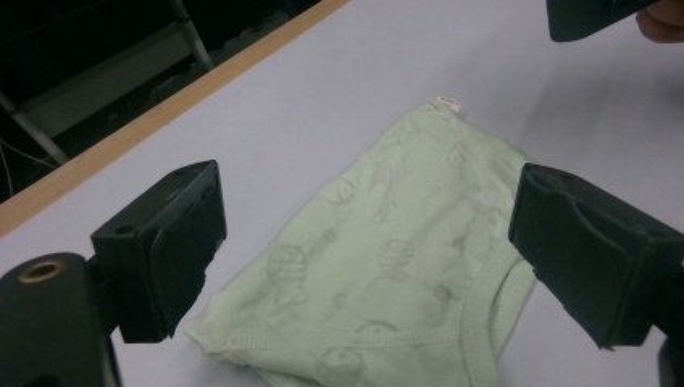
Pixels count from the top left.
The scene depth at the garment near <404, 186> is 22.4 centimetres.
In this image, the depth of the spot at pixel <449, 308> is roughly 16.0 centimetres.
Along the camera's viewing axis, the spot at pixel <105, 37> is 143.4 centimetres out.
